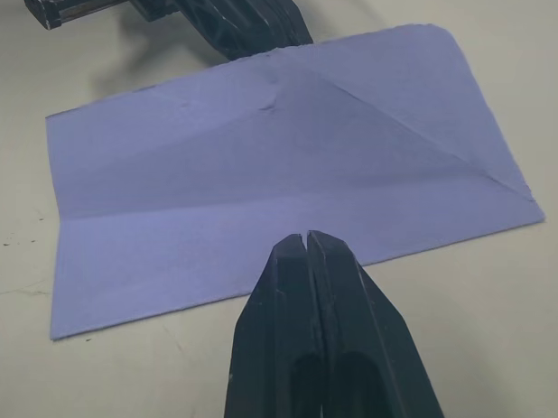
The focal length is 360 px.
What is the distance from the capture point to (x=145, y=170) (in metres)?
0.12

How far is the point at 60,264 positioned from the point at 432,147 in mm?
124

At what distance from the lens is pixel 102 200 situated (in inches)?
4.50

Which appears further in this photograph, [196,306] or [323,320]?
[196,306]

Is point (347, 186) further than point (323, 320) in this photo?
Yes

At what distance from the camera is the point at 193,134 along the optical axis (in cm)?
11.8

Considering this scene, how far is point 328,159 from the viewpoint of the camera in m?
0.12

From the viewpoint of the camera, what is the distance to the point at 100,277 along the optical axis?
0.11m

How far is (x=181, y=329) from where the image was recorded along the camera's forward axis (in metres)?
0.10

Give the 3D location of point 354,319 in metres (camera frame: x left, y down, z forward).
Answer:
(-0.013, 0.020, 0.063)

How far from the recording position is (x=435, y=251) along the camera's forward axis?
10.4 cm

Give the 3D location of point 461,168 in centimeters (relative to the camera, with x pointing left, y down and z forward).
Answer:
(-5.8, -1.3, 11.2)

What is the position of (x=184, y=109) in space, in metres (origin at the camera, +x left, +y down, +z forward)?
(0.032, -0.034, 0.120)

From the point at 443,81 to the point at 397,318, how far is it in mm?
92

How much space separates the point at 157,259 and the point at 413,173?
8.4 centimetres

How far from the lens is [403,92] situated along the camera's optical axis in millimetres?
119

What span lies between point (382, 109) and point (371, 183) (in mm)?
25

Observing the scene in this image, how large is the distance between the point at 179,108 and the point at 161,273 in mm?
56

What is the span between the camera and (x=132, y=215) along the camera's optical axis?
0.11 m

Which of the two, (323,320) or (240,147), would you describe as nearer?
(323,320)
